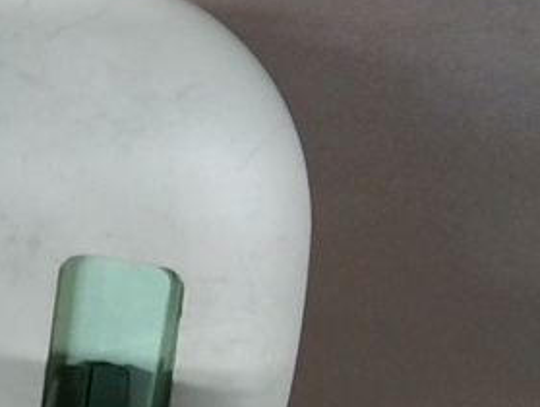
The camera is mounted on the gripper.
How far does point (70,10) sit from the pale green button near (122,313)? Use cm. 6.3 centimetres
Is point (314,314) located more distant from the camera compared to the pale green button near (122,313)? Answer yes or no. yes
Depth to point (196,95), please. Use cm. 15.1 centimetres
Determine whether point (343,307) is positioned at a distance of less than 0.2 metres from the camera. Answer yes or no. no
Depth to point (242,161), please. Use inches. 6.1 inches
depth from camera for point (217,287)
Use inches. 6.2 inches
